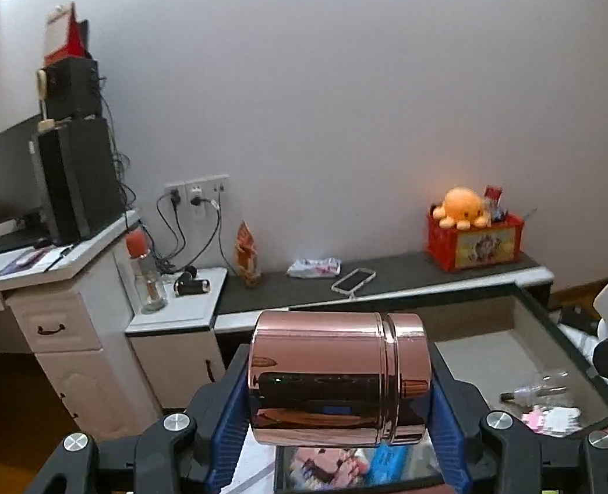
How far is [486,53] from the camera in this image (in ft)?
3.692

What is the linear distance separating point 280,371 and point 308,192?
4.055 ft

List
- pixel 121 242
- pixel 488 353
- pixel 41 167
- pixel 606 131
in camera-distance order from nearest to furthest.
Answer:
pixel 488 353 < pixel 41 167 < pixel 121 242 < pixel 606 131

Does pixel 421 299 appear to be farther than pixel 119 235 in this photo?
No

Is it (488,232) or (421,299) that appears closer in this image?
(421,299)

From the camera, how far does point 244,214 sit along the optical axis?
4.334 feet

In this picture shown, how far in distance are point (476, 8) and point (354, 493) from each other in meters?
1.537

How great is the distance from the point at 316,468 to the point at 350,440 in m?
0.165

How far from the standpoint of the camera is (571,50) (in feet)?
3.608

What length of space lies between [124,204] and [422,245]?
117.4 centimetres

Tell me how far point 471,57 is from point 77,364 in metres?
1.725

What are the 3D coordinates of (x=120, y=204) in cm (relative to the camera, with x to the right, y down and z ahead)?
(-67.0, -15.7, 118.5)

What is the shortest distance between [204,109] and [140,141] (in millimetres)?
272

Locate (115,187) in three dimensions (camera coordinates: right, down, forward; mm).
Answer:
(-680, -216, 1149)

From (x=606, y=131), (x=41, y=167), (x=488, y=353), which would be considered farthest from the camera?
(x=606, y=131)

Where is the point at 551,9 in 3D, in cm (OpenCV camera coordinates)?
(105.2, -107.3, 103.2)

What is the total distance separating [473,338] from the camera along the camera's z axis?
38.3 centimetres

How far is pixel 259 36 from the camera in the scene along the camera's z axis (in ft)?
3.588

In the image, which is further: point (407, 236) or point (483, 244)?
point (407, 236)

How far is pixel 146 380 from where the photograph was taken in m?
1.098

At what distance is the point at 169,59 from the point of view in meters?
1.100

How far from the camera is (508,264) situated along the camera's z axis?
118.2 centimetres

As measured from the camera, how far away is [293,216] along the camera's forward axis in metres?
1.331
